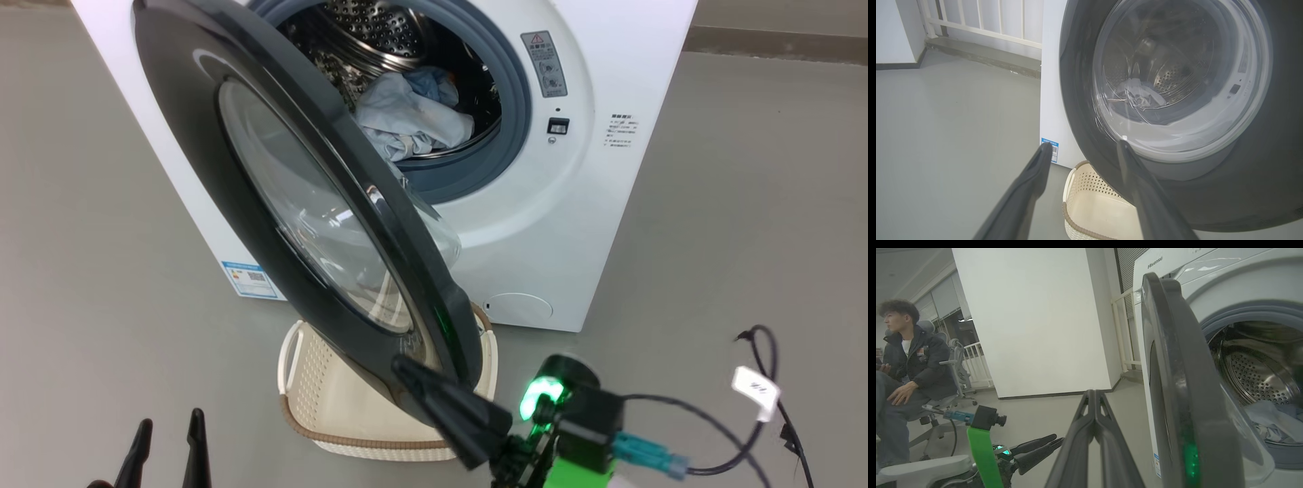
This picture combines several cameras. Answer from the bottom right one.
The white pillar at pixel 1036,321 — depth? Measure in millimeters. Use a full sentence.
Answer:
From the viewpoint of this photo, the white pillar at pixel 1036,321 is 1745 millimeters away.
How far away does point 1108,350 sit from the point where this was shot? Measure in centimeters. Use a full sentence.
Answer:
Point 1108,350 lies at roughly 164.5 centimeters from the camera.
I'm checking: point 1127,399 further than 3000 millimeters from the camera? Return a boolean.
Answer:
false
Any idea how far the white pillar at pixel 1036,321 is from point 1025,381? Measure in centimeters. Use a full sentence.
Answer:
Taking depth into account, the white pillar at pixel 1036,321 and point 1025,381 are 76.2 centimeters apart.
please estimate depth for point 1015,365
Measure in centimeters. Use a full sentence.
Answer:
The z-distance from the camera to point 1015,365 is 202.9 centimeters.
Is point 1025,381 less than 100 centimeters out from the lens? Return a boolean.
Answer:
false
